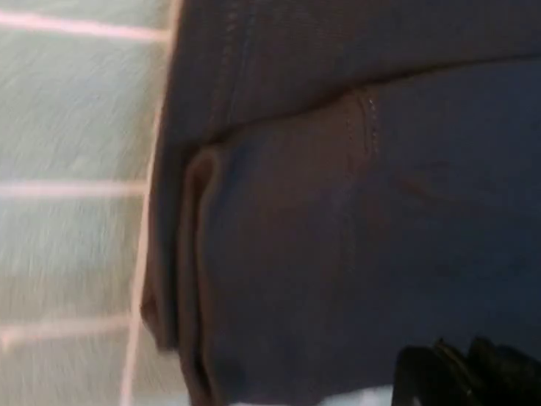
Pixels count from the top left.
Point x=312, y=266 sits 22.0 centimeters from the camera.
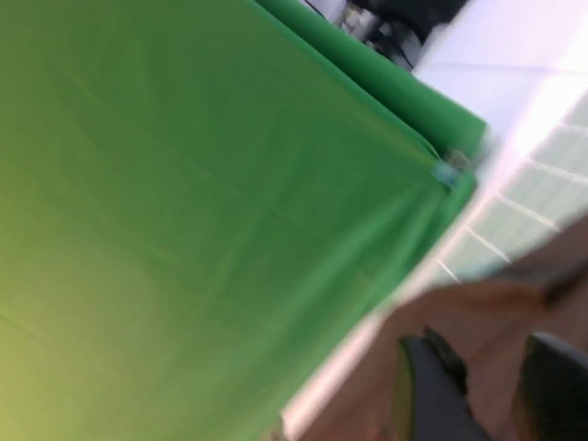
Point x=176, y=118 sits 65.4 centimeters from the camera.
